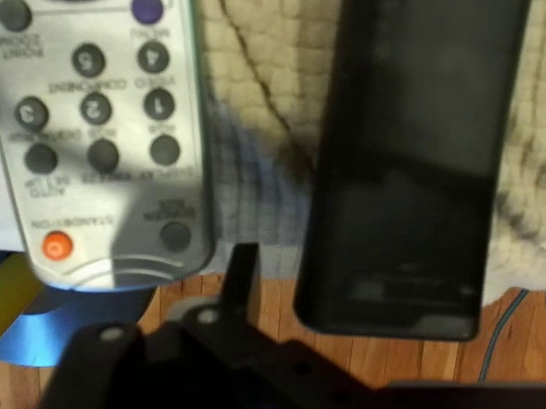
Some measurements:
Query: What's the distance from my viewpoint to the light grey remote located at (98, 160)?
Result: 13.3 cm
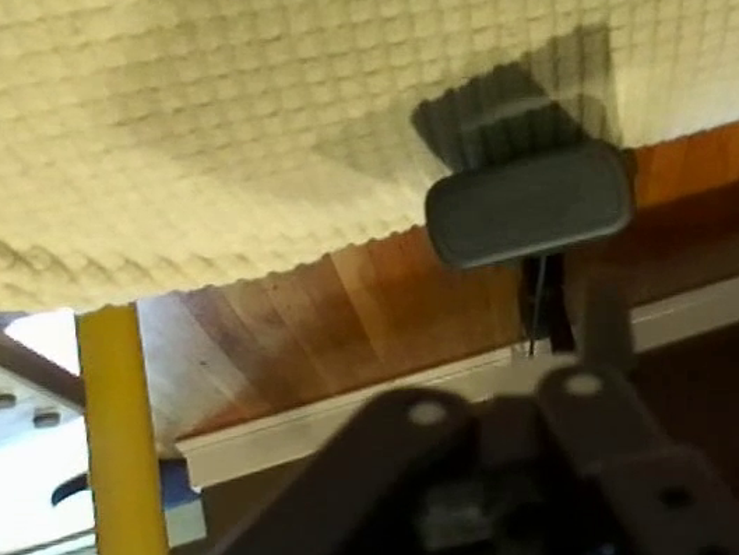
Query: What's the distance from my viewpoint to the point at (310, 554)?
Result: 9.8 cm
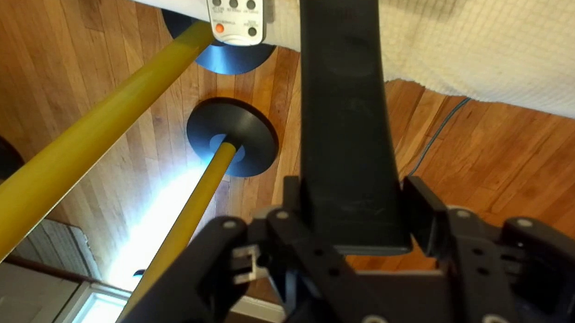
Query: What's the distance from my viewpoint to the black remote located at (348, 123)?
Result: 17.3 cm
